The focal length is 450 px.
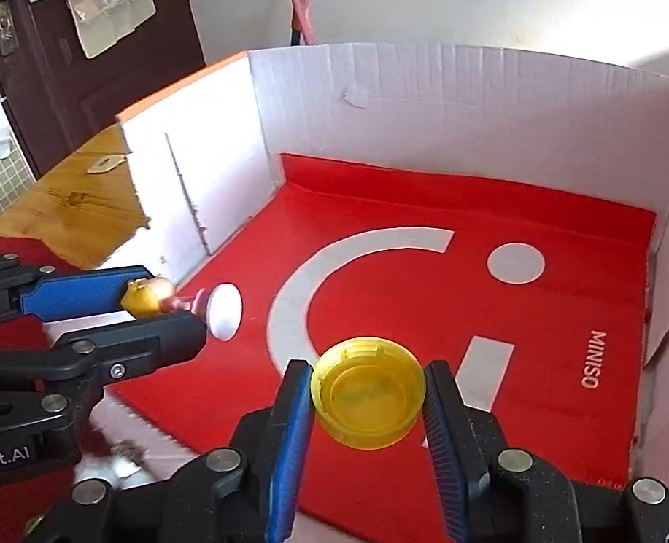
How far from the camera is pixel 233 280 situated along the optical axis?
0.267 m

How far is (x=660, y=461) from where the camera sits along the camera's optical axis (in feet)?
0.388

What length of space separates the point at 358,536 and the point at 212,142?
9.35 inches

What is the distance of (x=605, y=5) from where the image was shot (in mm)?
851

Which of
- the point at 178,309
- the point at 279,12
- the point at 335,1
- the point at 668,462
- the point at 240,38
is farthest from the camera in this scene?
the point at 240,38

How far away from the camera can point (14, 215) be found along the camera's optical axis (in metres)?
0.444

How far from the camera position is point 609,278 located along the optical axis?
0.212 meters

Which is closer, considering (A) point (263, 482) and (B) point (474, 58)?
(A) point (263, 482)

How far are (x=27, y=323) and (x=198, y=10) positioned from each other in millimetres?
1611

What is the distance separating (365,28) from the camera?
1.238 metres

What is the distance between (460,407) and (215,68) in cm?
25.0

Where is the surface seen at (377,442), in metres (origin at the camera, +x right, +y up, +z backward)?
(0.010, -0.043, -0.108)

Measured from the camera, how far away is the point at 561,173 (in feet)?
0.738

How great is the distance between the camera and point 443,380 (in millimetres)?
104

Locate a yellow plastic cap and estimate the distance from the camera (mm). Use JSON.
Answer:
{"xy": [368, 403], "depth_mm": 116}

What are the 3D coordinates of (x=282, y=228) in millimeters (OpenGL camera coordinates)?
(-35, 29, -298)

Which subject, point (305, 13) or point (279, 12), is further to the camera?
point (279, 12)

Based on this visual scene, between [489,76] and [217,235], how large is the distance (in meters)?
0.199
